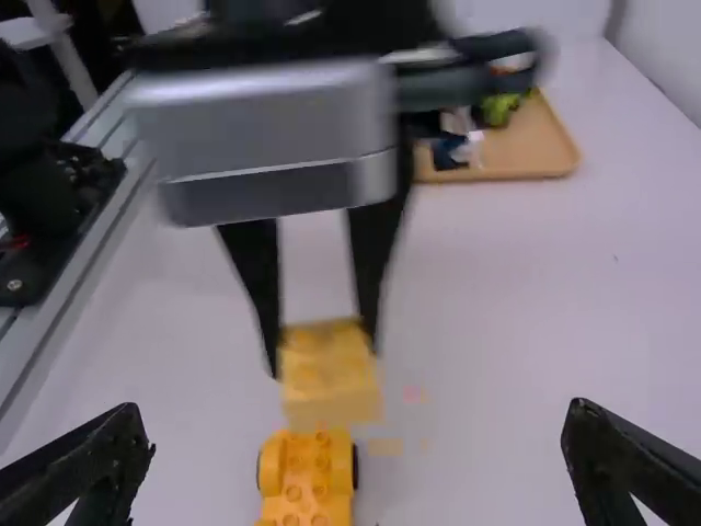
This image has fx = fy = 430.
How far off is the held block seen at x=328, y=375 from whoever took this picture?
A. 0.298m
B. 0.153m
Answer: B.
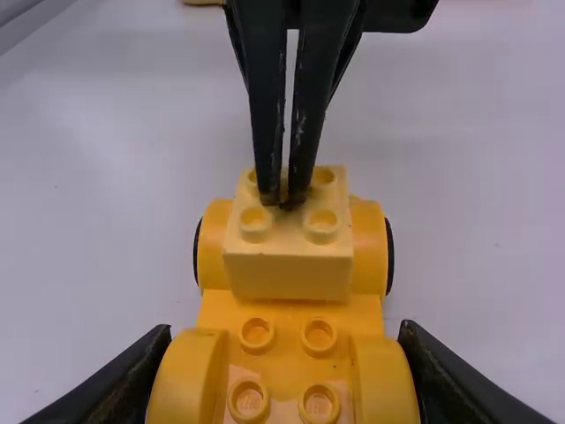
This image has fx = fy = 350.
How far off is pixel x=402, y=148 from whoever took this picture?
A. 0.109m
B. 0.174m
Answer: B.
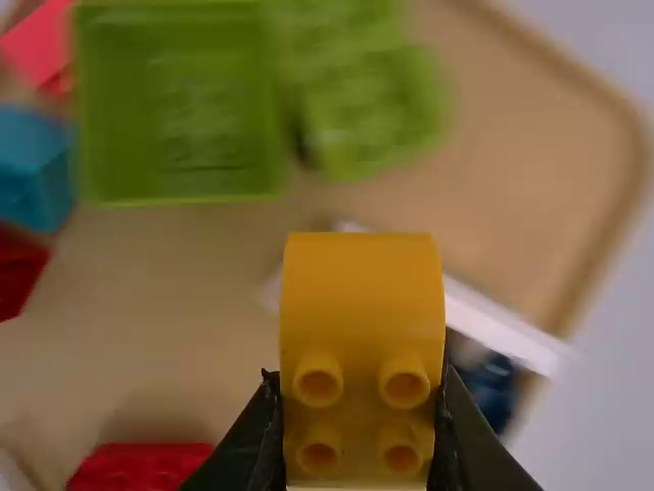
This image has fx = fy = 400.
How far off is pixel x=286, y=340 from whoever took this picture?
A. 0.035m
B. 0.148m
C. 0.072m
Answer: C.
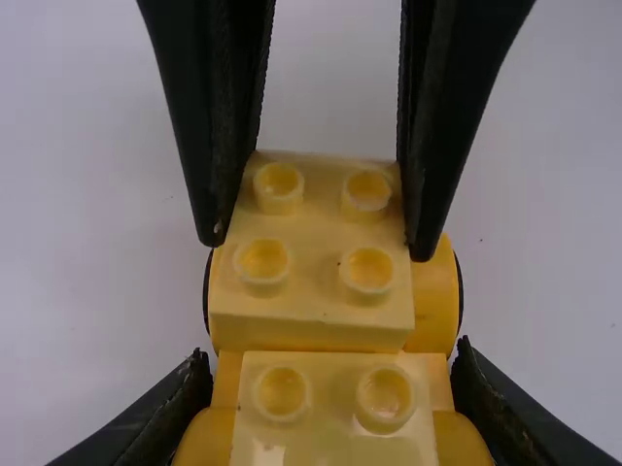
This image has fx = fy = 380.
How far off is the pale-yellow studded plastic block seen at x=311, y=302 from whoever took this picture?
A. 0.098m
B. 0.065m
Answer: B.
